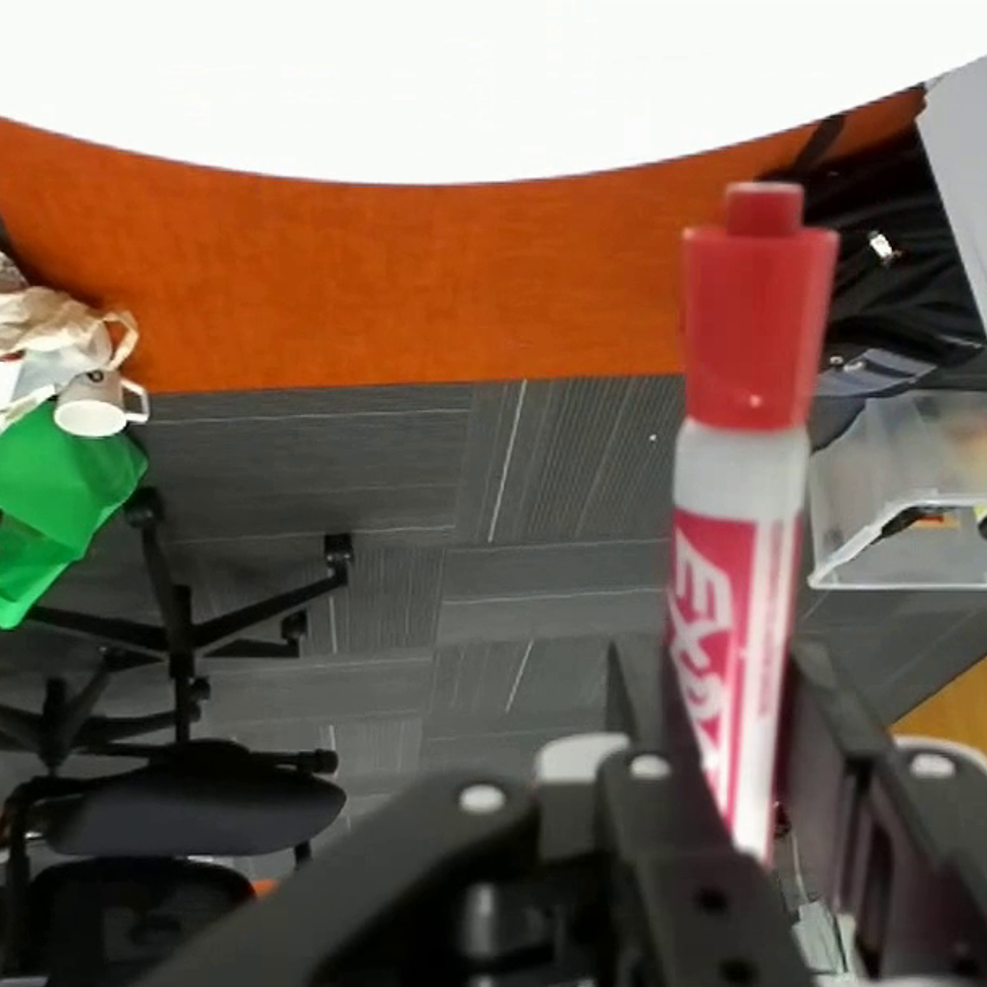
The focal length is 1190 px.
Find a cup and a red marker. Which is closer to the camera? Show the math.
Cup: at (102, 401), depth ≈ 169.3 cm
Red marker: at (756, 260), depth ≈ 13.7 cm
Compare the depths: 13.7 < 169.3
Answer: red marker
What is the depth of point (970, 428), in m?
2.026
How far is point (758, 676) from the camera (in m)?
0.158
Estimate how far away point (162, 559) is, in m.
2.220
